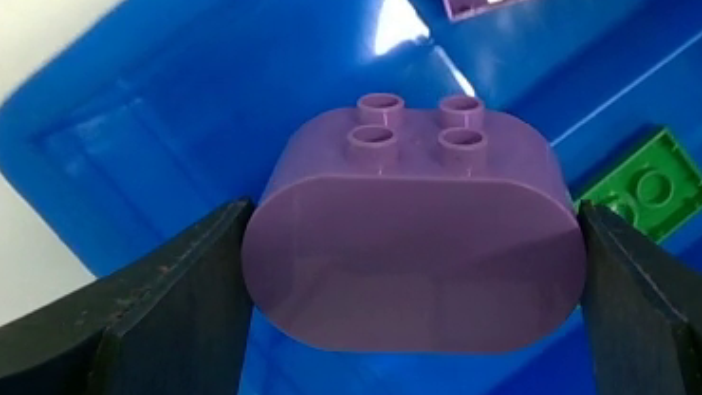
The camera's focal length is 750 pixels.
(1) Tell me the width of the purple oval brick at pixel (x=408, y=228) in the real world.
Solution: 5.7 cm
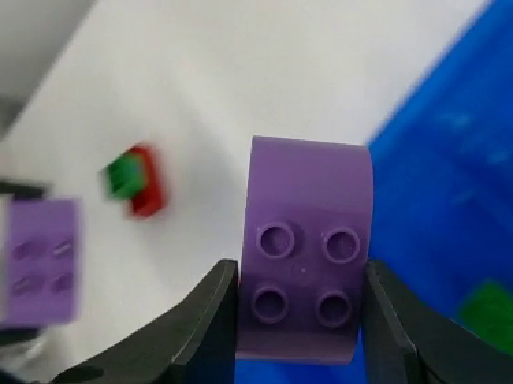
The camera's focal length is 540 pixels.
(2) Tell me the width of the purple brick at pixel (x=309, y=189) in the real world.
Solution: 3.0 cm
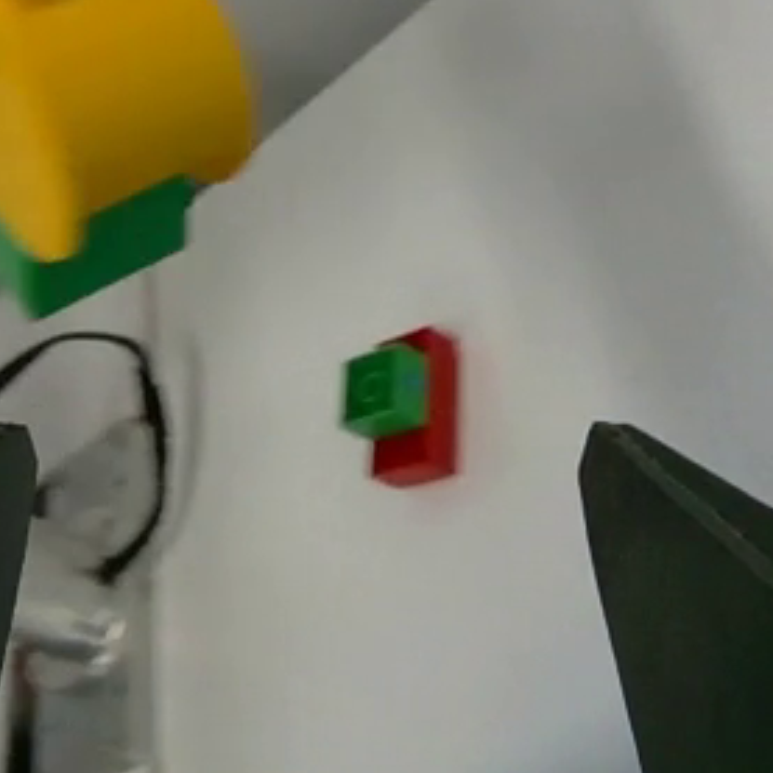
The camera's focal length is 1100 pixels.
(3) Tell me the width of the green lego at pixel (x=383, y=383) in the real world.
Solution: 3.5 cm
